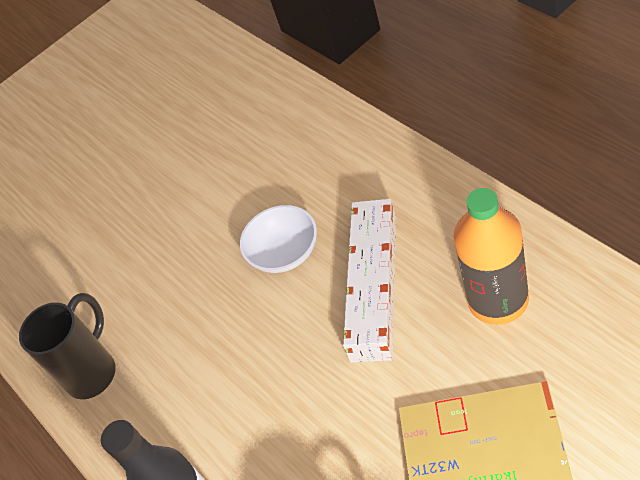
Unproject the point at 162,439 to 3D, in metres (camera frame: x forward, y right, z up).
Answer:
(1.042, -0.177, -0.224)

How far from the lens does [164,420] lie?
1.06 m

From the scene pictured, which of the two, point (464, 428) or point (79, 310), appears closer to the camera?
point (464, 428)

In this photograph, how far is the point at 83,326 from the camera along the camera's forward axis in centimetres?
105.1

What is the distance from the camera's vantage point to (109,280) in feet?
3.93

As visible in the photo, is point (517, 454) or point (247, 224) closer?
point (517, 454)

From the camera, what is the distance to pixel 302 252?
1144mm

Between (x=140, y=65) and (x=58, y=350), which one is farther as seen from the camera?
(x=140, y=65)

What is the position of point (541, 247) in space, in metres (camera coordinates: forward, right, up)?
(1.071, 0.255, -0.009)

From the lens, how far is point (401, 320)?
1058 millimetres

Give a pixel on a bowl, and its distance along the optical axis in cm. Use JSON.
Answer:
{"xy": [278, 239], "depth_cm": 116.4}

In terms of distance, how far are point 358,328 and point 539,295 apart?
0.675 feet

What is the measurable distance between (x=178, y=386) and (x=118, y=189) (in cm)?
33.9

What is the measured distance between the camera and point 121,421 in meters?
0.80

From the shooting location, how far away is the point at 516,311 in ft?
3.32

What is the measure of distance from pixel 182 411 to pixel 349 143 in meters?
0.42

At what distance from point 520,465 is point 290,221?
1.384 ft

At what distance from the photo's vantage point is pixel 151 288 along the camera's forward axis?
3.847 ft

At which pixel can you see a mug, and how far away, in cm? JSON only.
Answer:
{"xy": [76, 353], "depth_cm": 103.6}
